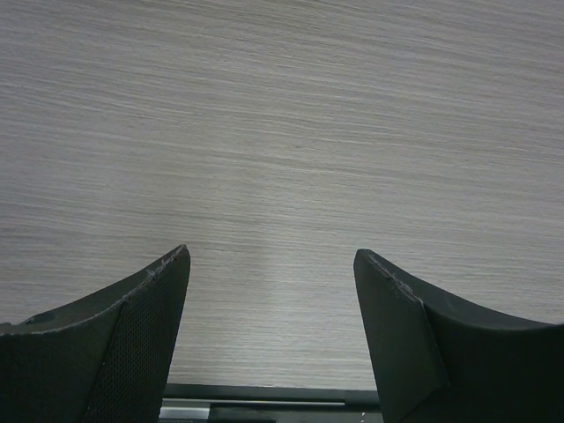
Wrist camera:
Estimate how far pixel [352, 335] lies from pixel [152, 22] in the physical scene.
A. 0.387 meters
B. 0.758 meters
A
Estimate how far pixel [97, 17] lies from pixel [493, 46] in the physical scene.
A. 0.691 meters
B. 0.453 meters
B
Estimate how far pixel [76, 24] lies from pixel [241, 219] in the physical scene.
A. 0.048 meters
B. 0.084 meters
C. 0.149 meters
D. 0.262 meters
D
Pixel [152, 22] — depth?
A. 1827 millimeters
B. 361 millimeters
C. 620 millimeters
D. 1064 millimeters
B
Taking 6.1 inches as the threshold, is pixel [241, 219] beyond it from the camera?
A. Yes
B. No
A
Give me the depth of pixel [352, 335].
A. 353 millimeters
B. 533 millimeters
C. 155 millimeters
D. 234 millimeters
A
